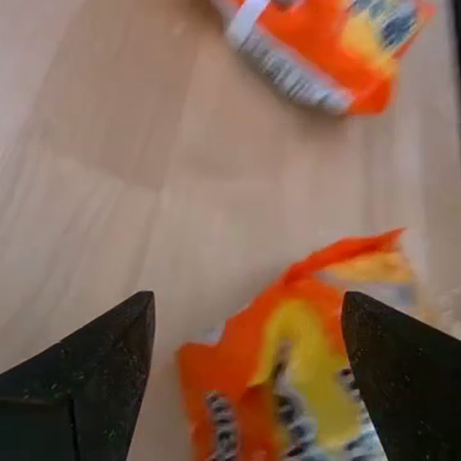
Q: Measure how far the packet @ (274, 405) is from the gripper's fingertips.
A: Around 2.5 centimeters, I'd say.
